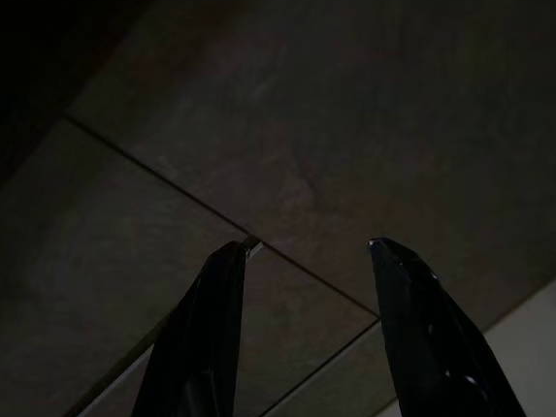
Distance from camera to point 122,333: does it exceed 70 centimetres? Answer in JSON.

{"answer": false}

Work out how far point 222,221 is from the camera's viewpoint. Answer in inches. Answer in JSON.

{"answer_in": 14.3}

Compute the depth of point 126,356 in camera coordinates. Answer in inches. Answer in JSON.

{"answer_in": 16.8}

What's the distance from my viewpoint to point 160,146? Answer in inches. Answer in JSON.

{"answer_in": 11.7}

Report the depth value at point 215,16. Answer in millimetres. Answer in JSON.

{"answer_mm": 257}

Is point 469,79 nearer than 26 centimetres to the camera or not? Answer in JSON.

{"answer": false}

